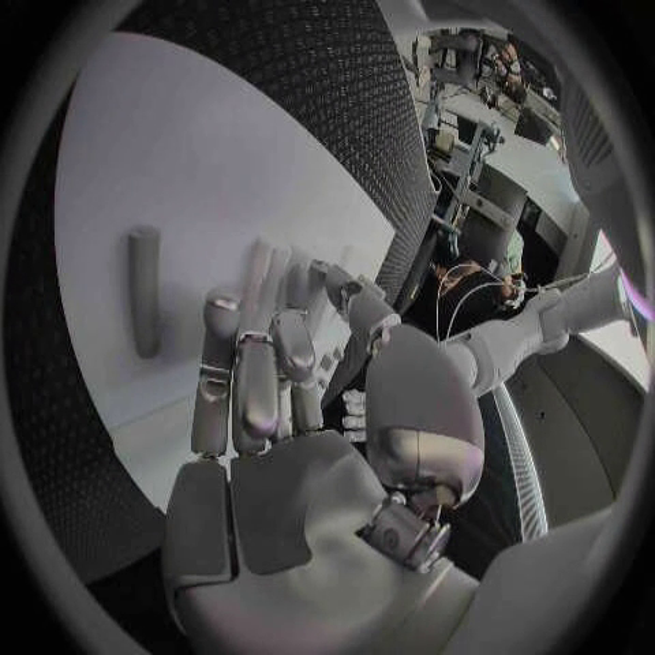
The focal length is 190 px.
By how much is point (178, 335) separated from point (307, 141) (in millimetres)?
132

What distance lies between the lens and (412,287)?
4.340 feet

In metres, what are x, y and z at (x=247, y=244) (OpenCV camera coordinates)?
(-0.048, -0.042, 0.107)

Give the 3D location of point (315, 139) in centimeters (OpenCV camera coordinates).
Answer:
(-0.5, -10.6, 10.4)

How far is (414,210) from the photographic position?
35.1 cm

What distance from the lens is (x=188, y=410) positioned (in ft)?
0.399

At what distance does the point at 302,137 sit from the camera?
95 millimetres

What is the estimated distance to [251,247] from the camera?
0.362 ft

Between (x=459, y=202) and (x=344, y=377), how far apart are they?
1.106 meters

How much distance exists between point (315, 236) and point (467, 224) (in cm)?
128.1

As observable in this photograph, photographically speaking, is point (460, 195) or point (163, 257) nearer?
point (163, 257)

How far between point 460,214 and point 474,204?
13.9 centimetres

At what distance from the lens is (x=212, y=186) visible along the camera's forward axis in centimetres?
7.2

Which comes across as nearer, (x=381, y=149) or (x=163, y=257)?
(x=163, y=257)

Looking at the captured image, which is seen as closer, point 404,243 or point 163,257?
point 163,257

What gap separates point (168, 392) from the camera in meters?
0.100

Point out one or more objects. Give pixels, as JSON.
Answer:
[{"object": "rod", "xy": [143, 310]}]

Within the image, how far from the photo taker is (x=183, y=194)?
0.063 meters
